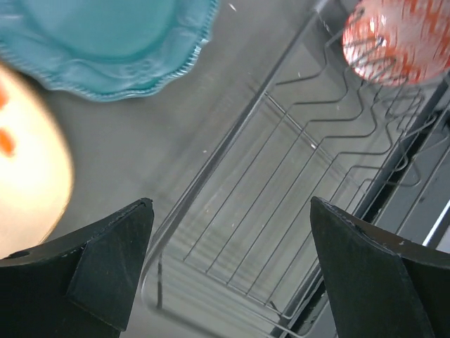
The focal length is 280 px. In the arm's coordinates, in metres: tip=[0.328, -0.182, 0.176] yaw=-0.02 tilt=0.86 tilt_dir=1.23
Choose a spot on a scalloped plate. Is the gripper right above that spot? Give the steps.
Scalloped plate: pixel (97, 49)
Going straight down, the gripper lands at: (182, 178)
Error right in the picture ≈ -0.077 m
Error up in the picture ≈ 0.120 m
Picture right, in the arm's axes = (cos(yaw), sin(yaw)) = (cos(-0.02), sin(-0.02)) = (1.000, -0.020)
Picture up, in the arm's axes = (-sin(yaw), cos(yaw)) = (0.020, 1.000)
Move = error right × picture right + error up × picture up = -0.077 × (1.000, -0.020) + 0.120 × (0.020, 1.000) = (-0.075, 0.122) m
Target = tip + move = (0.328, -0.182) + (-0.075, 0.122) = (0.253, -0.060) m
Distance to move = √((-0.075)² + 0.122²) = 0.143 m
Lined up (within 0.02 m)? 0.143 ≥ 0.02, so no
